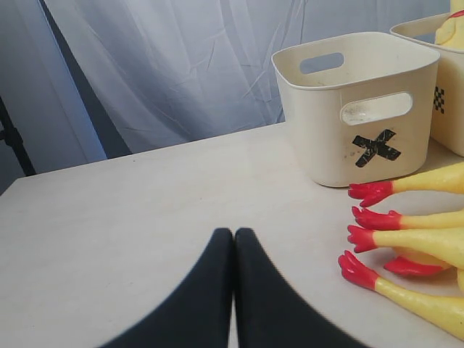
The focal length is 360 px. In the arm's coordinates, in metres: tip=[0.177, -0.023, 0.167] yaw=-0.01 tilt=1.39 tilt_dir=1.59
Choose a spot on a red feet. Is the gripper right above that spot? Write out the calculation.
Red feet: pixel (366, 235)
Spot straight below the gripper: below the image
Offset right in the image ≈ 0.094 m
Offset up in the image ≈ 0.147 m
Image right, in the arm's axes = (cos(yaw), sin(yaw)) = (cos(-0.01), sin(-0.01)) = (1.000, -0.010)
Image up, in the arm's axes = (-sin(yaw), cos(yaw)) = (0.010, 1.000)
Move = offset right · image right + offset up · image up = 0.094 · (1.000, -0.010) + 0.147 · (0.010, 1.000) = (0.095, 0.146) m
Goal = tip + move = (0.177, -0.023) + (0.095, 0.146) = (0.272, 0.123) m
Length of the move = √(0.095² + 0.146²) = 0.174 m
Lined up (within 0.02 m)? 0.174 ≥ 0.02, so no
